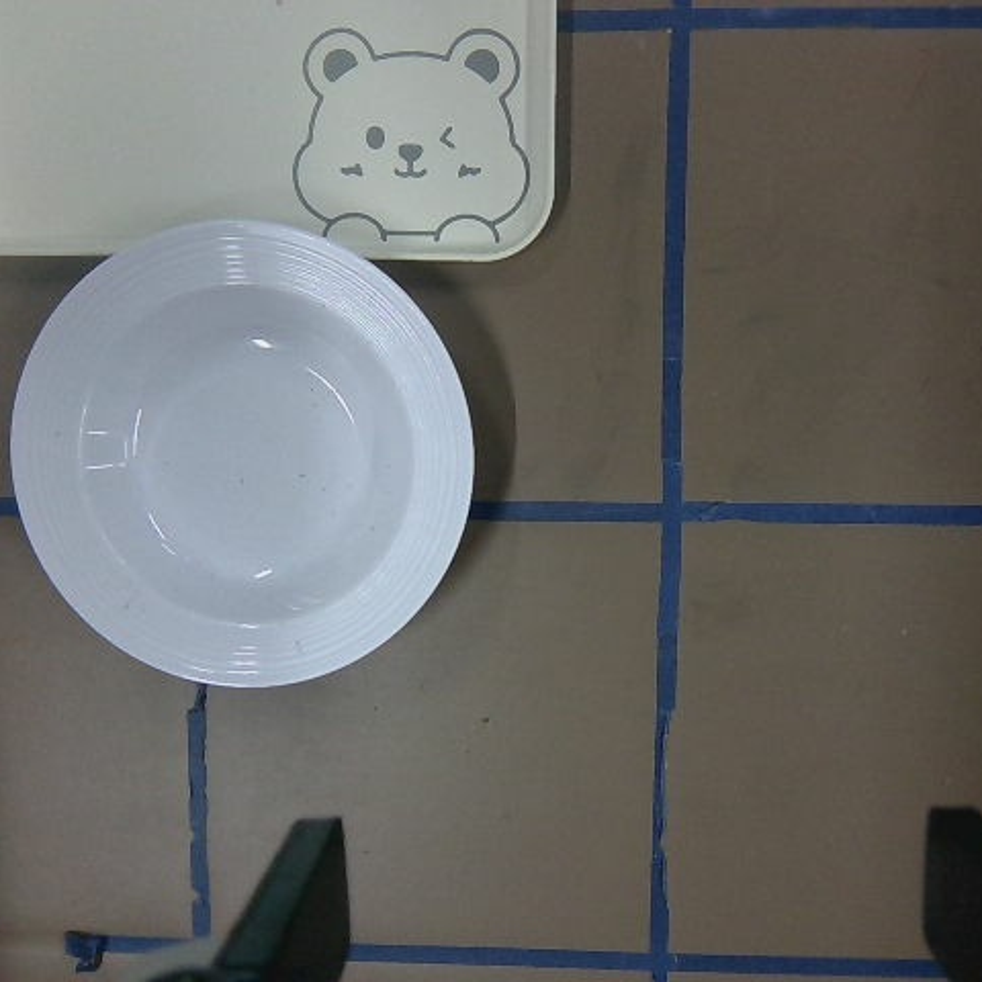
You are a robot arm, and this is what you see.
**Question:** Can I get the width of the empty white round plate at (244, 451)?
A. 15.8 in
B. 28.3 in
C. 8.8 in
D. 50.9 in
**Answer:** C

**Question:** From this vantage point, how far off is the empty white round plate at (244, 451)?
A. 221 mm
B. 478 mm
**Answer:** B

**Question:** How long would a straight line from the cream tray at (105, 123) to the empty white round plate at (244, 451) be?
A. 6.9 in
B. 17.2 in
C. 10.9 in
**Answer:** A

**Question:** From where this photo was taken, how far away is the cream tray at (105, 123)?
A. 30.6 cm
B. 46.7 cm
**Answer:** B

